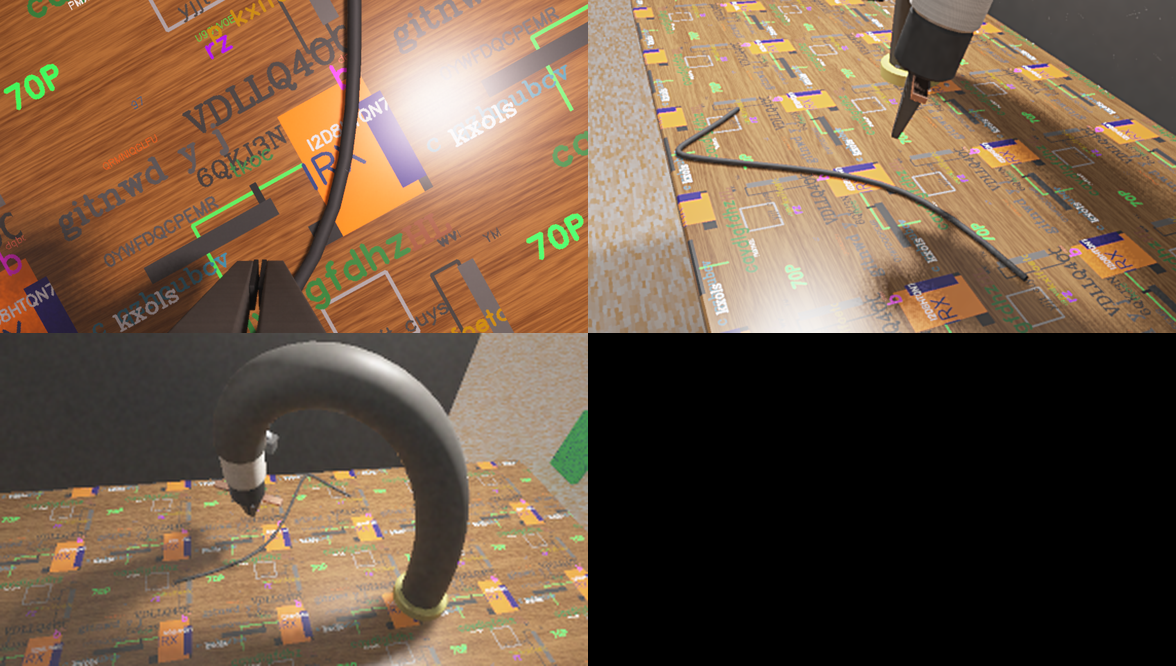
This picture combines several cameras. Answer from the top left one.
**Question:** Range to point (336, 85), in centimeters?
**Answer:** I'd say 20.1 centimeters.

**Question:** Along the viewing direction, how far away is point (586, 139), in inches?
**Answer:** It's roughly 7.8 inches from the lens.

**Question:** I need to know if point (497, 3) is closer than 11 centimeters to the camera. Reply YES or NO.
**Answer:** NO

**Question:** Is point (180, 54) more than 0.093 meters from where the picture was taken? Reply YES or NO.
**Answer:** YES

